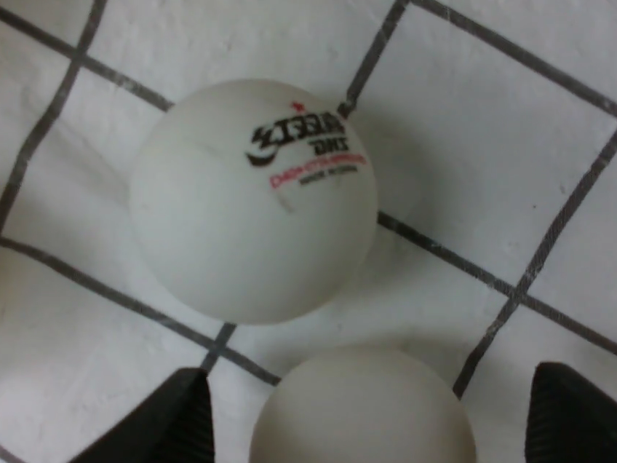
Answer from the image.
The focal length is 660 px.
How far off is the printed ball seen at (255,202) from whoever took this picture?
roughly 9.2 centimeters
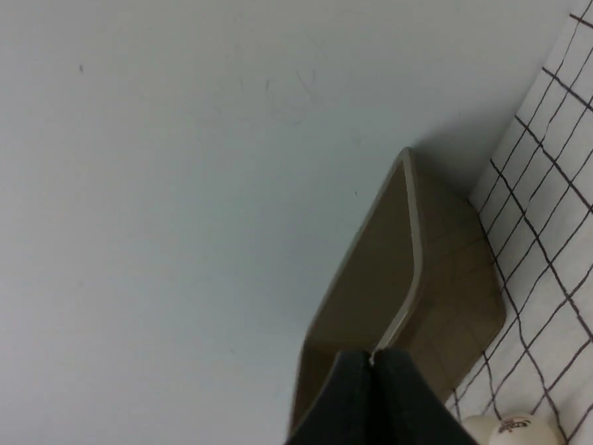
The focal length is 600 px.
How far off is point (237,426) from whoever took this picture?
roughly 76.4 centimeters
